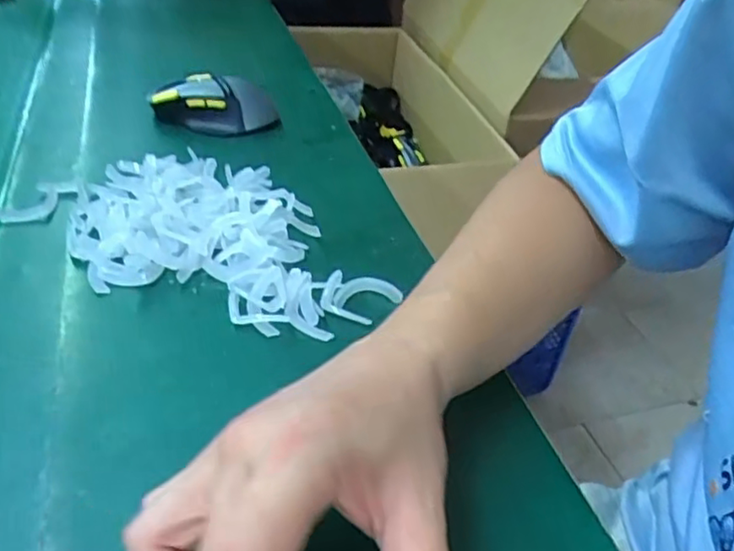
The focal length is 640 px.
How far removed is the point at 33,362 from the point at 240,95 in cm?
36.7

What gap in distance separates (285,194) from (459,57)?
67.7 cm

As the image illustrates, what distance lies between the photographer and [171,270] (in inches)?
16.88

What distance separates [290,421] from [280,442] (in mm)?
11

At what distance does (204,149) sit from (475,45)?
0.640 m

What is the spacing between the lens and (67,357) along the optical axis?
1.198 feet

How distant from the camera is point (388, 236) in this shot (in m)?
0.495

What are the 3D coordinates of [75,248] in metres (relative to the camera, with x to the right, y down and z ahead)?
(-0.199, -0.018, 0.440)

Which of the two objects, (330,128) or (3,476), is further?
(330,128)

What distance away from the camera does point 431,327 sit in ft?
1.001

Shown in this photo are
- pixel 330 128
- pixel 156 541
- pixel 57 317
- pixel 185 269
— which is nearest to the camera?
pixel 156 541

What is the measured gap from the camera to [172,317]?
1.330ft

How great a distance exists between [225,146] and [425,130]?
0.701m

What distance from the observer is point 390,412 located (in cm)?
24.3

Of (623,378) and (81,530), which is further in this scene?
(623,378)

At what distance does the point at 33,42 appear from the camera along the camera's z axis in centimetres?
108.7

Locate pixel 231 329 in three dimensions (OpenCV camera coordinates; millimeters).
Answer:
(-83, 33, 394)

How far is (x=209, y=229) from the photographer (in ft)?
1.495

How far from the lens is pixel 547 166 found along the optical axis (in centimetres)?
37.7

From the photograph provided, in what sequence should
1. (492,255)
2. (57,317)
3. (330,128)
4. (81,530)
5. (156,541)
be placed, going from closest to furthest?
(156,541) < (81,530) < (492,255) < (57,317) < (330,128)

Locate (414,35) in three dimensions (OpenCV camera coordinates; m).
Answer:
(0.084, -0.428, 1.147)

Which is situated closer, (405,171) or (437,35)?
(405,171)

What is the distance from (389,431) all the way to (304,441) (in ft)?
0.125
